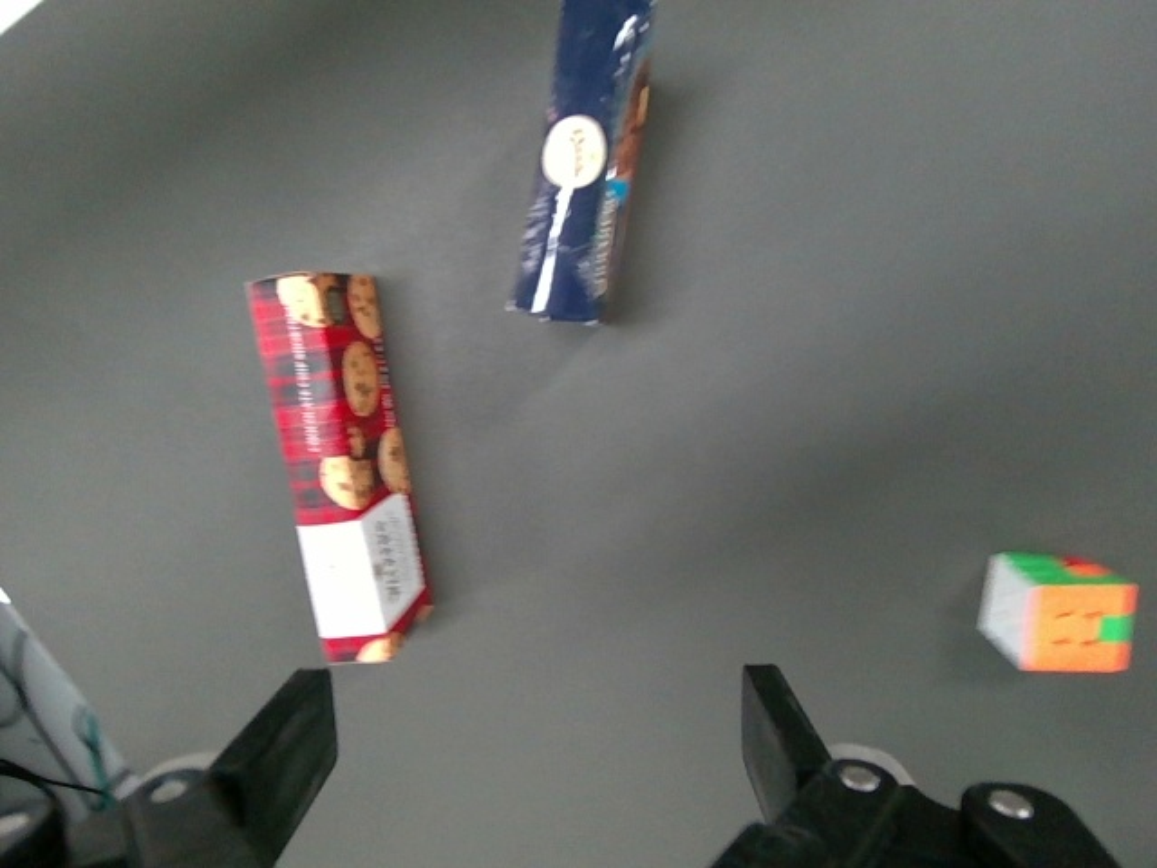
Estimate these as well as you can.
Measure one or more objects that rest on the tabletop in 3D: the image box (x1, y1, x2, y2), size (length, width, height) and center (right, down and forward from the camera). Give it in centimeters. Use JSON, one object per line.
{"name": "Rubik's cube", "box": [978, 553, 1137, 673], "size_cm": [5.9, 5.6, 8.6], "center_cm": [28.3, 10.0, 42.9]}
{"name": "red cookie box", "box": [248, 271, 432, 664], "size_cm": [23.6, 5.2, 7.8], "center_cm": [-14.7, 1.9, 45.5]}

